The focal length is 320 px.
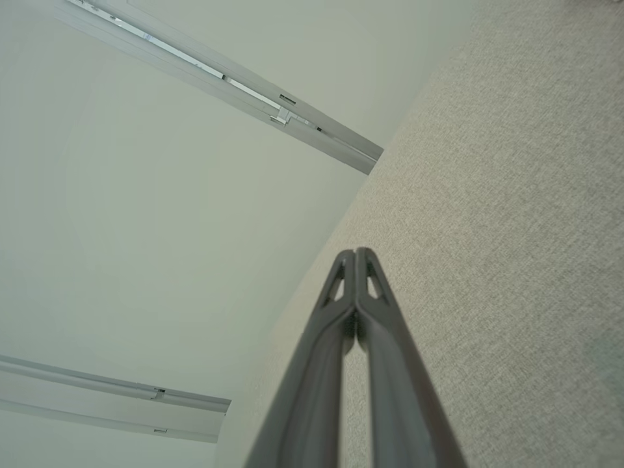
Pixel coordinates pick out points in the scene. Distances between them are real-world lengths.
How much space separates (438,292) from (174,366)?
108.3cm

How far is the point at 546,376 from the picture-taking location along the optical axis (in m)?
0.135

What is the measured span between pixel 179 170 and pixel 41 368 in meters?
0.848

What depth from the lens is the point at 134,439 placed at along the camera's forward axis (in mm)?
1024

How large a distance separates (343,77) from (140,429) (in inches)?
46.90

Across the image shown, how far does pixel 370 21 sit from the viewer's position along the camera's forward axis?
23.80 inches

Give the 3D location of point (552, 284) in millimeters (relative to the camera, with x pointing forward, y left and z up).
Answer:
(145, -118, -25)

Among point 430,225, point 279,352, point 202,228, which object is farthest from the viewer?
point 202,228

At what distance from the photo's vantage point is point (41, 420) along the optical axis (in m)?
1.015

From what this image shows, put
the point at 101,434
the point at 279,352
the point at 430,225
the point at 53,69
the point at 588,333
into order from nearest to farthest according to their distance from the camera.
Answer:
the point at 588,333
the point at 430,225
the point at 279,352
the point at 53,69
the point at 101,434

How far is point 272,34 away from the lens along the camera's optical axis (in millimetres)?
619

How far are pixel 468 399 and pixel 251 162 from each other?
0.666 metres

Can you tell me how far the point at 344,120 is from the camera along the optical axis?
0.704 meters

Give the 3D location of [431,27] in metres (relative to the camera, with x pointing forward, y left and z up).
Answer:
(0.606, -0.235, 0.410)

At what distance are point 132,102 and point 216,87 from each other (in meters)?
0.170

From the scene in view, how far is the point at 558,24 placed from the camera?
0.655 feet

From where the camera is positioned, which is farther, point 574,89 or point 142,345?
point 142,345

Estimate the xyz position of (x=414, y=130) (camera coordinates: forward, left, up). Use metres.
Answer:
(0.348, -0.114, 0.115)

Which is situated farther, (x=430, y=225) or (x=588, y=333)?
(x=430, y=225)

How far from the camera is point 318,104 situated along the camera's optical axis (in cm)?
68.7

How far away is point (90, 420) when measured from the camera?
1.030 m

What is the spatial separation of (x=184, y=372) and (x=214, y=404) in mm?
175
